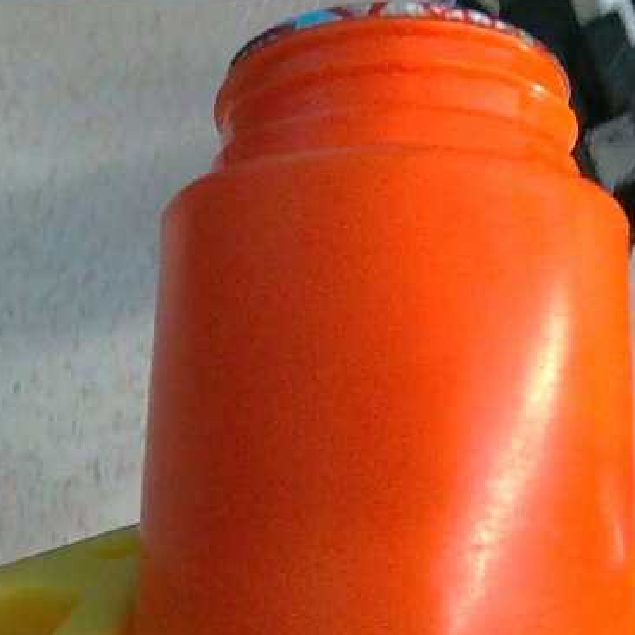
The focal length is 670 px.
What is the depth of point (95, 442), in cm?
29.6
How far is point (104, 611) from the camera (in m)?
0.06
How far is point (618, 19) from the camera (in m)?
0.16
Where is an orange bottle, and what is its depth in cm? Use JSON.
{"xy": [392, 516], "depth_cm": 5.0}
